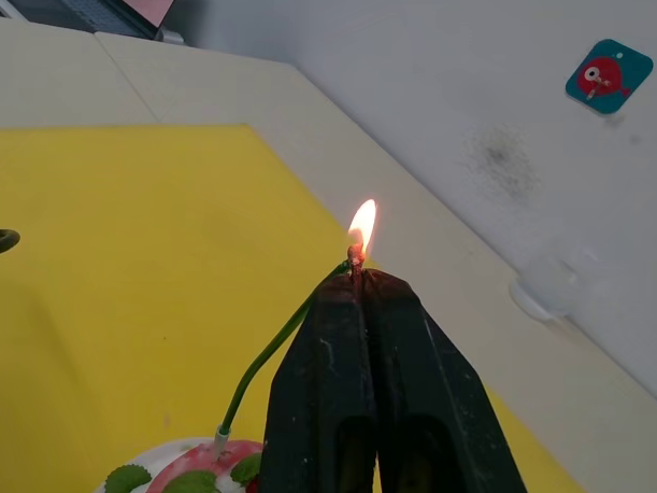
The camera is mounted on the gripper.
<question>Point (x=384, y=141) or point (x=561, y=463), farther from camera? Reply in plain English.</question>
<answer>I think point (x=384, y=141).</answer>
<question>Of point (x=439, y=226) and point (x=341, y=323), is the latter farther from the camera?</question>
<answer>nope</answer>
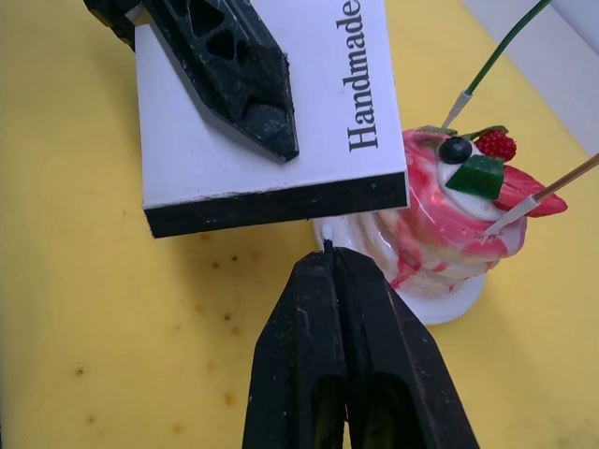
<question>Point (x=147, y=371) or the matchbox near (x=318, y=140), farther from camera? Reply in plain English.</question>
<answer>I think point (x=147, y=371).</answer>
<question>Of point (x=478, y=173) and point (x=294, y=67), is the latter farther from the camera?</question>
<answer>nope</answer>
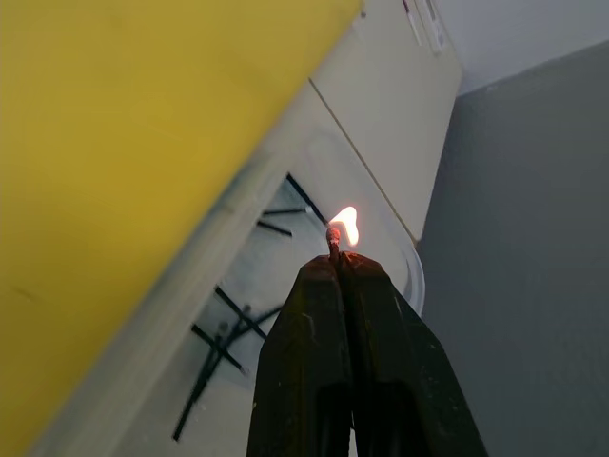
<question>The fragile burning match near (x=333, y=239) or point (x=266, y=351), farther from camera? Reply in plain English.</question>
<answer>I think the fragile burning match near (x=333, y=239).</answer>
<question>Of point (x=209, y=385) and point (x=397, y=326), is the latter farther from the camera?</question>
<answer>nope</answer>
